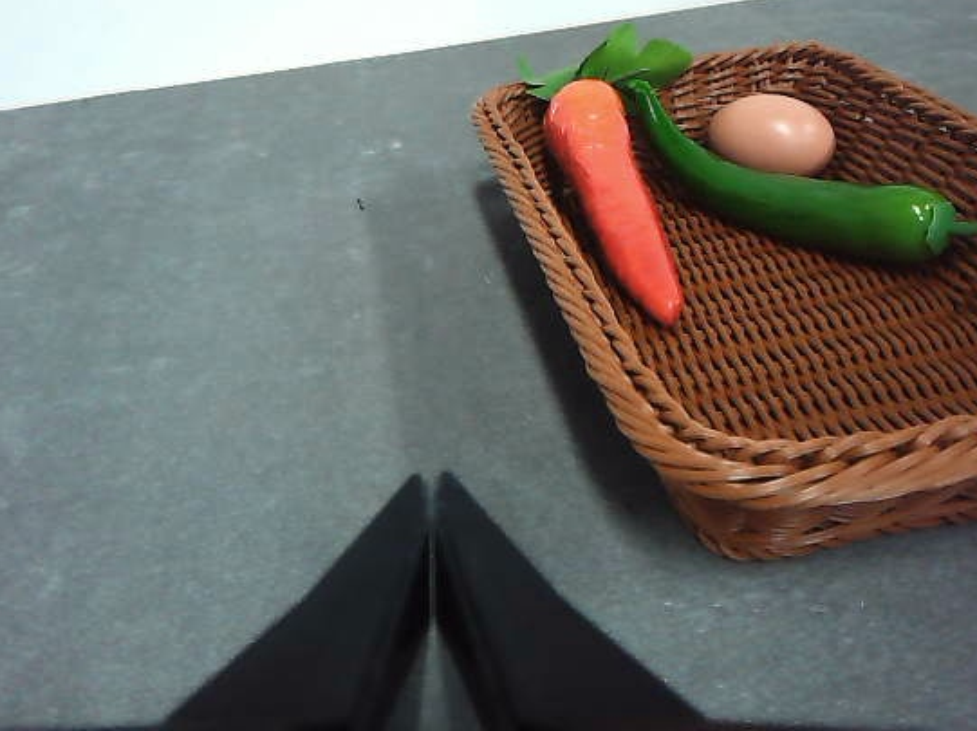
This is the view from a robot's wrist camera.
In this image, is the red-orange carrot narrower than 1 cm?
Answer: No
Please compute the straight-line distance between the green pepper near column 788, row 203 and the red-orange carrot near column 616, row 192.
Answer: About 7.5 cm, straight-line.
Estimate the distance between the camera and the red-orange carrot.
Answer: Estimated at 35.5 cm.
What is the distance between the camera and the tan egg?
Answer: Depth: 39.4 cm.
